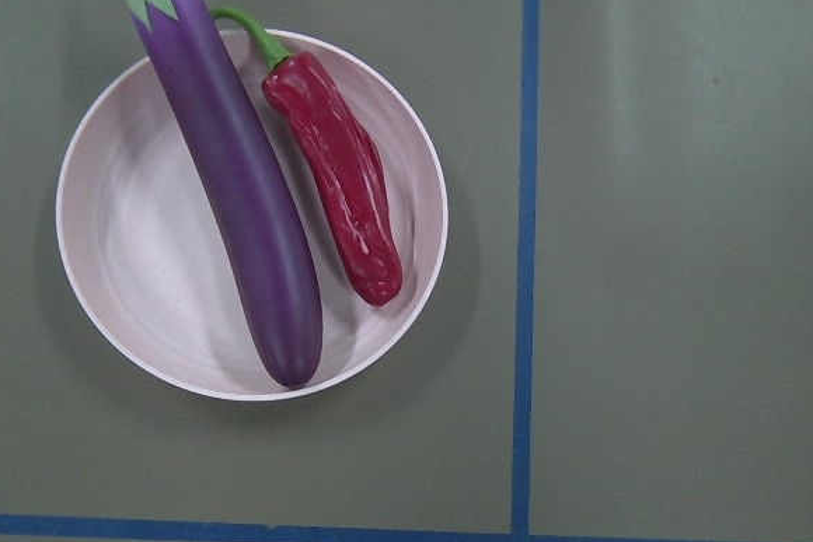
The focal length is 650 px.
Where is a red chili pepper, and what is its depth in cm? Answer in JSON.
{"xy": [338, 147], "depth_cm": 33.6}
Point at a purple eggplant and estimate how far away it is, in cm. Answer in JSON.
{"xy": [226, 139], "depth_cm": 31.7}
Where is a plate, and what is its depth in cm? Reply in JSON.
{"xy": [142, 251], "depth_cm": 35.0}
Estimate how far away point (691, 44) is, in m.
0.407
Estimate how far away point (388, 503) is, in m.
0.350
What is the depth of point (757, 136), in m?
0.402
